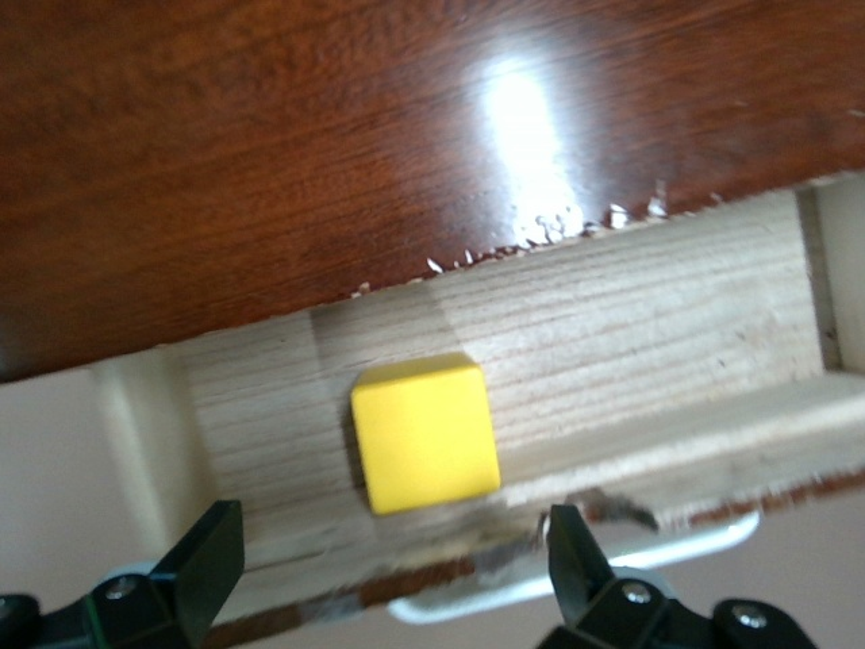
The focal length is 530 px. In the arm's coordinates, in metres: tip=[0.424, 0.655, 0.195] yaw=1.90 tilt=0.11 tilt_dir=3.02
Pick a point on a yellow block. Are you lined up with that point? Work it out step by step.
Yellow block: pixel (422, 411)
Spot straight below the gripper: (402, 481)
Offset right in the picture ≈ 0.008 m
Offset up in the picture ≈ 0.027 m
Picture right, in the arm's axes = (cos(yaw), sin(yaw)) = (cos(1.90), sin(1.90)) = (-0.323, 0.946)
Picture up, in the arm's axes = (-sin(yaw), cos(yaw)) = (-0.946, -0.323)
Move = offset right × picture right + offset up × picture up = 0.008 × (-0.323, 0.946) + 0.027 × (-0.946, -0.323) = (-0.028, -0.001) m
New position = tip + move = (0.424, 0.655) + (-0.028, -0.001) = (0.396, 0.654) m
Length of the move = √((-0.028)² + (-0.001)²) = 0.028 m
Lined up (within 0.02 m)? 0.028 ≥ 0.02, so no
